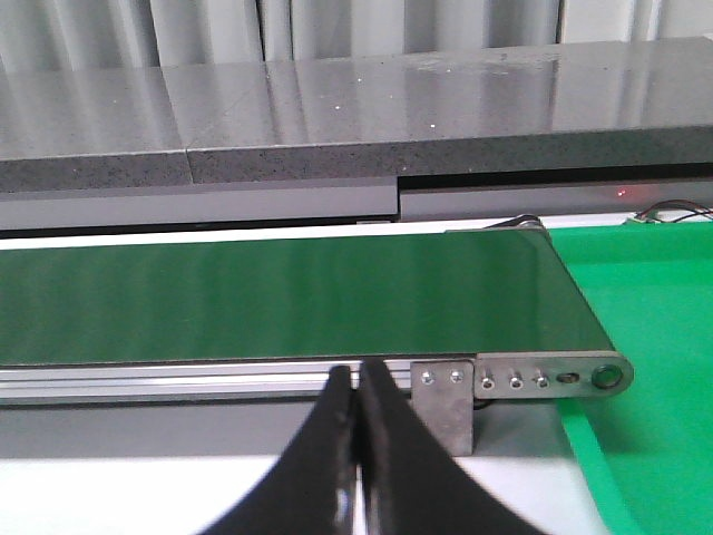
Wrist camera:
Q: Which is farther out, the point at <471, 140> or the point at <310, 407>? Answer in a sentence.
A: The point at <471, 140> is farther.
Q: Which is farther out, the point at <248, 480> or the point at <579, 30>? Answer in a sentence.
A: The point at <579, 30> is farther.
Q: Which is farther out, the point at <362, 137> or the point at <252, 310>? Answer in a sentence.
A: The point at <362, 137> is farther.
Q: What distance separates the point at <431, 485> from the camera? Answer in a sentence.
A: It's 0.070 m away.
